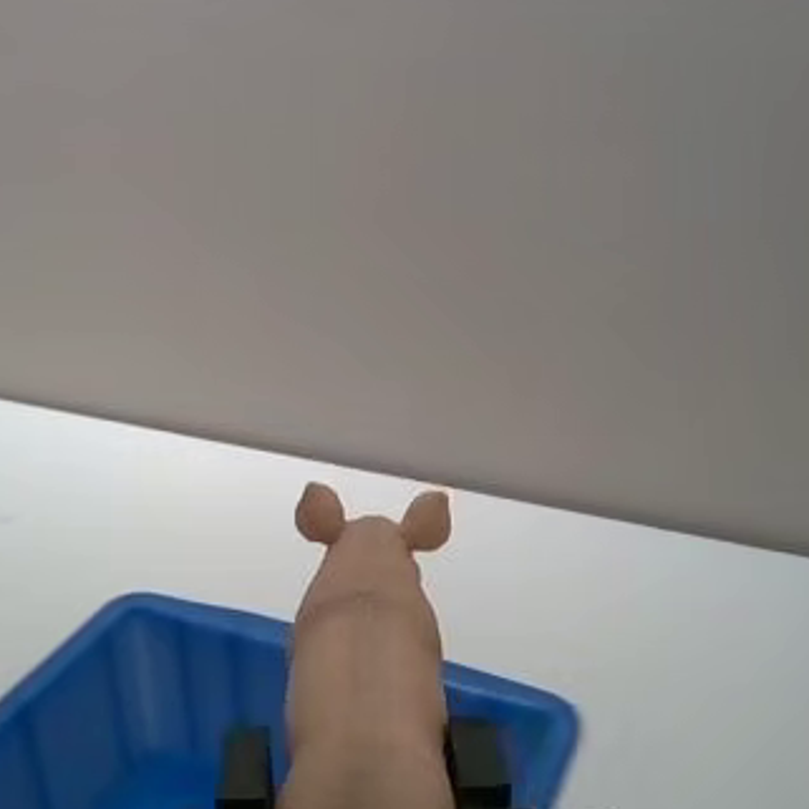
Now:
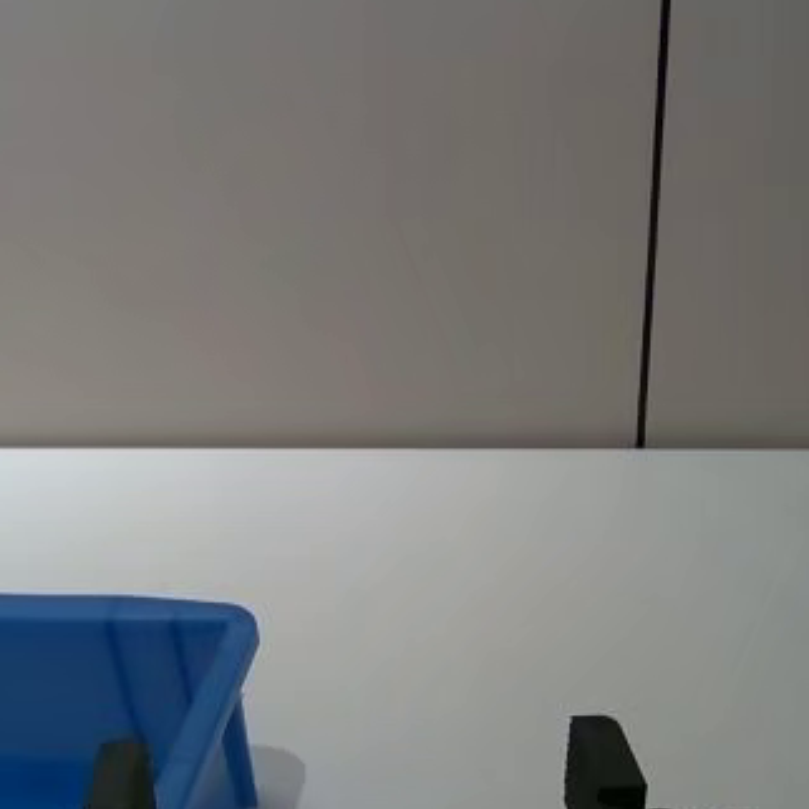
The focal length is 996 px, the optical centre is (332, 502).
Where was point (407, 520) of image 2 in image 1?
[700, 617]
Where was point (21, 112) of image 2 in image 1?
[381, 140]
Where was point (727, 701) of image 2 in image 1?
out of view
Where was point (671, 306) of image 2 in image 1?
out of view
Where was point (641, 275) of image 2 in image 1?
out of view
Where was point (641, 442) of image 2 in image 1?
out of view
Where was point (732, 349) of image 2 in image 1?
out of view
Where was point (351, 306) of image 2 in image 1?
[675, 381]
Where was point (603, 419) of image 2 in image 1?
out of view
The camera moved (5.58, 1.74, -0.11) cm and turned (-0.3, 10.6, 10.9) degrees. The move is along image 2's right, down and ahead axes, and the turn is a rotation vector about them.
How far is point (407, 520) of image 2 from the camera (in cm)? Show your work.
Same point in image 1: (700, 617)
Lens distortion: small
Without the rotation = (700, 617) rotated by (0.3, -10.6, -10.9) degrees = (516, 555)
Disparity in x = 516 - 407 = 109 px
Pixels from centre = 516 - 332 = 184 px
Depth = (focal length * move right - pixels from centre * move ahead) / disparity = (996 * 5.58 - 184 * (-0.11)) / 109 = (5557.68 - (-20.24)) / 109 = 5577.92 / 109 = 51.2 cm
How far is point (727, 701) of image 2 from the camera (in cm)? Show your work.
Same point in image 1: out of view, so can't triangulate
Estimated depth ~ 37.6 cm
